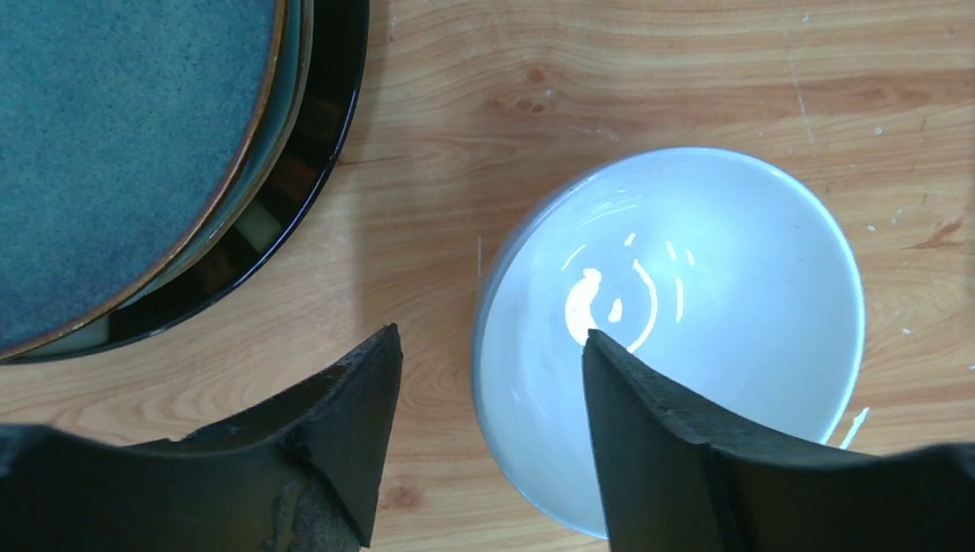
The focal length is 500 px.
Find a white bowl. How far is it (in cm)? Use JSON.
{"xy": [685, 252], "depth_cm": 17.7}
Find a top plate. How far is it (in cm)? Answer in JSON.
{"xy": [137, 79], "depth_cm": 12.7}
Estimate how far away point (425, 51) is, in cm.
17.4
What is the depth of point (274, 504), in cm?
6.2
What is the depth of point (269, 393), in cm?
19.2
